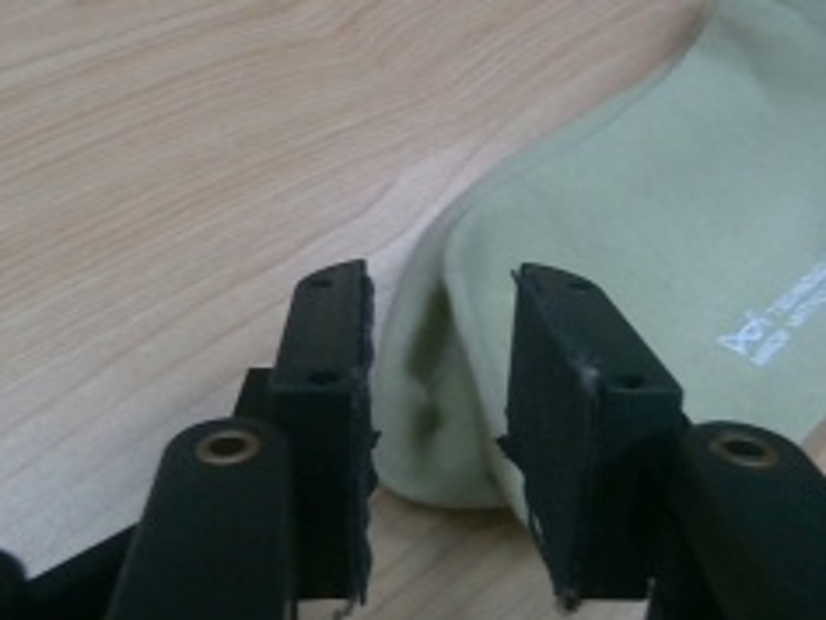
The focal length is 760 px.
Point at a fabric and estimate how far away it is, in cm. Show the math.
Position in the image: (764, 194)
Edge pixels: (571, 122), (820, 415)
Size in the image = √((820 − 571)² + (415 − 122)²) = 385 px
Real size ≈ 8.5 cm
Distance = focal length × real size ÷ size in the image = 760 × 8.5 ÷ 385 = 16.8 cm
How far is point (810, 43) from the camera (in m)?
0.191
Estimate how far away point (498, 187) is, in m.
0.169
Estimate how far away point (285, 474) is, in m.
0.070
